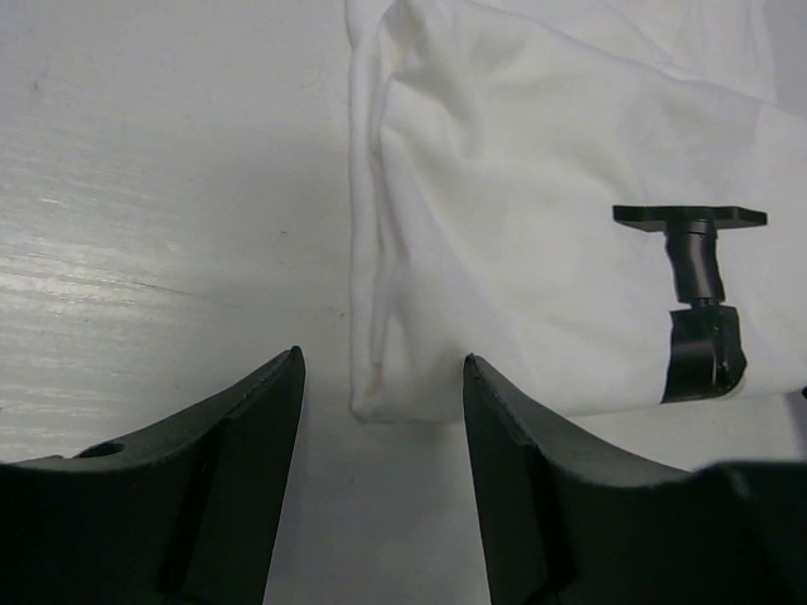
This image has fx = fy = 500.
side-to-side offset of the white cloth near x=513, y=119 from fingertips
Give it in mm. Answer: right 43
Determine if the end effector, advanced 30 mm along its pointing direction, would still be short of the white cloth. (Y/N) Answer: Y
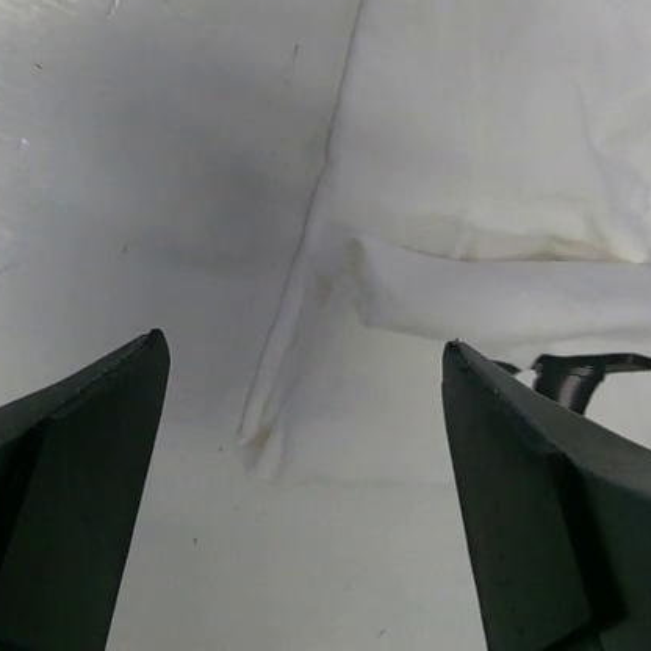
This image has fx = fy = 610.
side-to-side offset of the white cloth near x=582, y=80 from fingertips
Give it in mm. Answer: right 120
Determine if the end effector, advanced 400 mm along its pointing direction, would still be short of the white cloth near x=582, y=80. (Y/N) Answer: N
